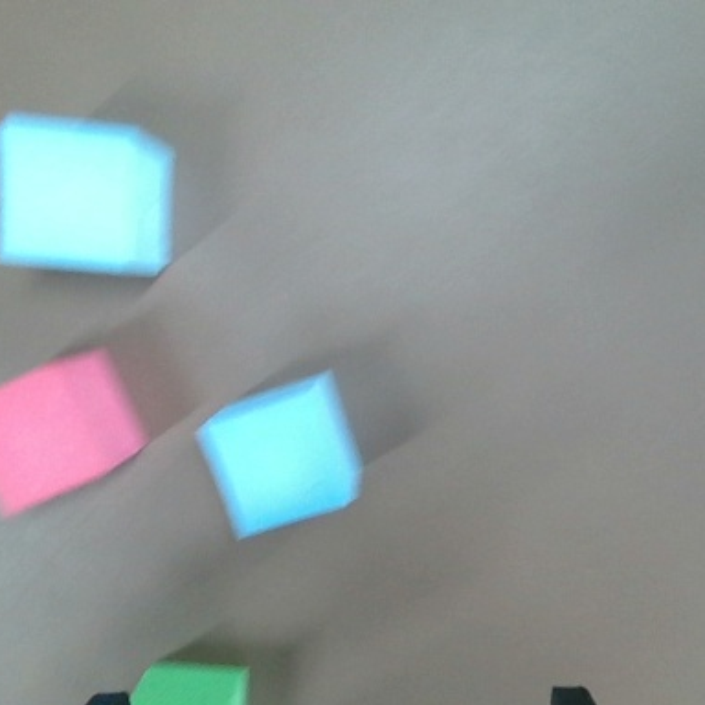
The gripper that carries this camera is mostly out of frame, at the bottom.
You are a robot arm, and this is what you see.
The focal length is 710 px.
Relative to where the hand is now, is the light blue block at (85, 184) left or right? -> Looks like left.
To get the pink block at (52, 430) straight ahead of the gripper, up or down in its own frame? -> For pointing at the pink block at (52, 430), the required vertical shift in the gripper's own frame is up.
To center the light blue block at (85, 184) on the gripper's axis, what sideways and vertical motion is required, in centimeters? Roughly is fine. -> The gripper should go 13 centimeters to the left and 16 centimeters up.
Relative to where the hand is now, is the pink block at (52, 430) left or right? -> Looks like left.
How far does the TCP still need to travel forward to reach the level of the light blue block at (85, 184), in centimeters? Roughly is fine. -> Roughly 18 centimeters ahead of the tips.
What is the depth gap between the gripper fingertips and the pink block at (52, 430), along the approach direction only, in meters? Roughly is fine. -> About 0.19 meters along the axis.
